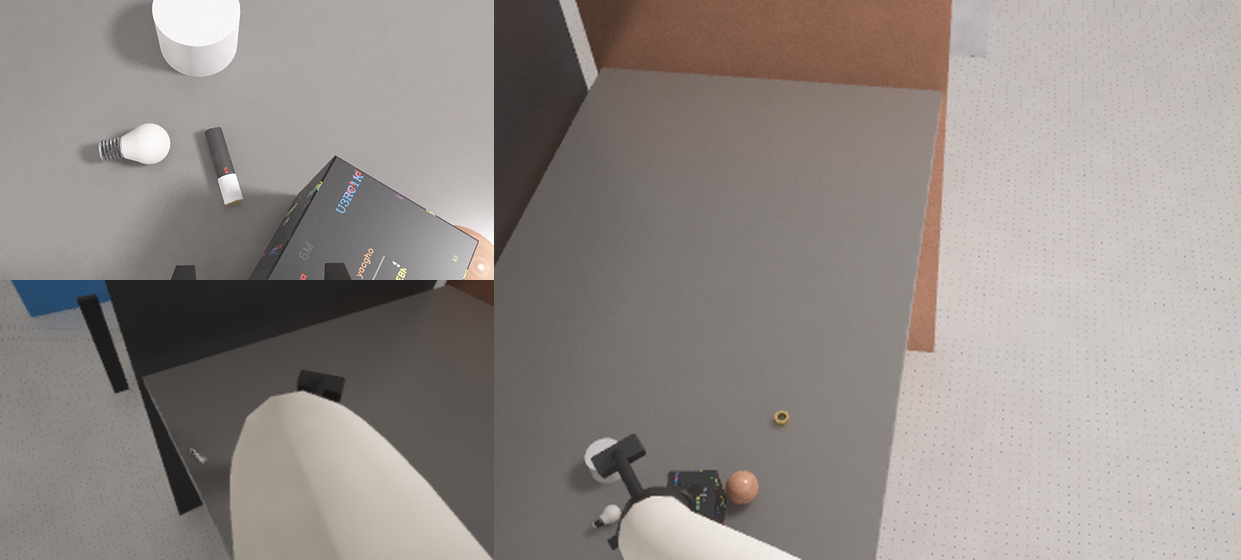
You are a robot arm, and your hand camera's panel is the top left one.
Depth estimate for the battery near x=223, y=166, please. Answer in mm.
It's about 223 millimeters away.
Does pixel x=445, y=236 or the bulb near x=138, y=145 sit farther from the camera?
The bulb near x=138, y=145, I'd say.
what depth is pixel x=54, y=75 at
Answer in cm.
It's 24 centimeters away.
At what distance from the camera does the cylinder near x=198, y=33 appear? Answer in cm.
Its depth is about 22 centimeters.
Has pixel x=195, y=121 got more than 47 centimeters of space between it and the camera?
no
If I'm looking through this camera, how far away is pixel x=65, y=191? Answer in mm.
Estimated at 223 millimeters.
